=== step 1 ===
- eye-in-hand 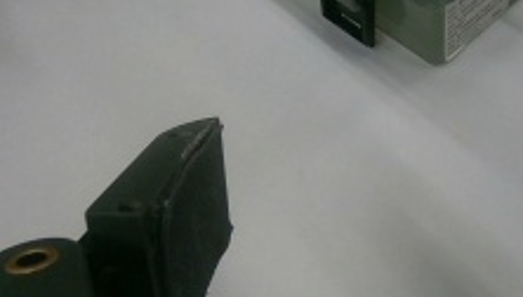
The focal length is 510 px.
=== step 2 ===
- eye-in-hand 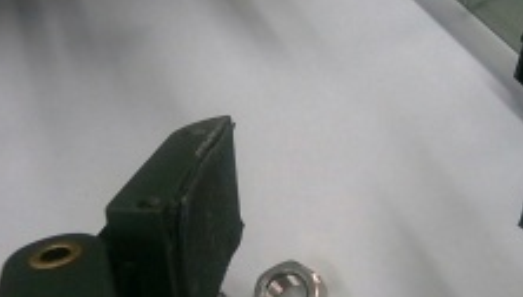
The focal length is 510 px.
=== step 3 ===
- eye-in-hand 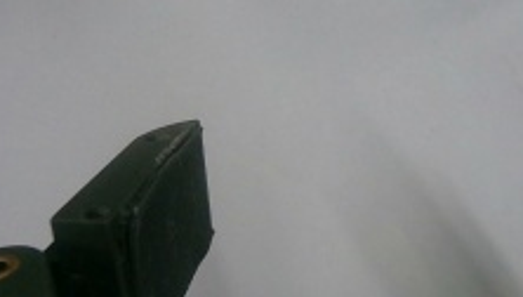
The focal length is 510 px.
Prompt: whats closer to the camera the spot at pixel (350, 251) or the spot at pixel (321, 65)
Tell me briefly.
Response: The spot at pixel (350, 251).

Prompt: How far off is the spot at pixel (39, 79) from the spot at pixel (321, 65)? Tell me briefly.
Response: About 115 mm, straight-line.

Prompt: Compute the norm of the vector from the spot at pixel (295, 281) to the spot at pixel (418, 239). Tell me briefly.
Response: It's about 36 mm.

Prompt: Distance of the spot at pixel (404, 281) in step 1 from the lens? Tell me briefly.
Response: I'd say 144 mm.

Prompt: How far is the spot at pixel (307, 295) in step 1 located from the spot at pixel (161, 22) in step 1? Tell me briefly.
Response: My estimate is 144 mm.

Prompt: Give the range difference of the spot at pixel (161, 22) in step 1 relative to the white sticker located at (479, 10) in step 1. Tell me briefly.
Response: Around 71 mm deeper.

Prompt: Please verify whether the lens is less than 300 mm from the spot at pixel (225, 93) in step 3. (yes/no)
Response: Yes

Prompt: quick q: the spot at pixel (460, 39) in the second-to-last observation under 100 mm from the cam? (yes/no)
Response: No

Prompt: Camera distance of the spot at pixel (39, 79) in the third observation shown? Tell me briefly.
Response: Estimated at 220 mm.

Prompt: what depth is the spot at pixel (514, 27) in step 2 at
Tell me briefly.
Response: Estimated at 181 mm.

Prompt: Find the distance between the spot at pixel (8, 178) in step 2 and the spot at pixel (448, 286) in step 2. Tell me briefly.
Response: Estimated: 190 mm.

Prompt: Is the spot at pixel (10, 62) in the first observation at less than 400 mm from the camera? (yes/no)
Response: Yes

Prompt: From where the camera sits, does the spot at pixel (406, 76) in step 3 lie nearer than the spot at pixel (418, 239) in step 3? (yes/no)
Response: No

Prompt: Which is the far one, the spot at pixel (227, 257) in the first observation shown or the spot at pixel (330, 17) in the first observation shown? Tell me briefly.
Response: The spot at pixel (330, 17) in the first observation shown, I'd say.

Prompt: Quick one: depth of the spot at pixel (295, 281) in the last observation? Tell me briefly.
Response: That's 144 mm.

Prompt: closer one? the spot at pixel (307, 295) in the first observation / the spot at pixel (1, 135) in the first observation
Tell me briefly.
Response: I'd say the spot at pixel (307, 295) in the first observation.

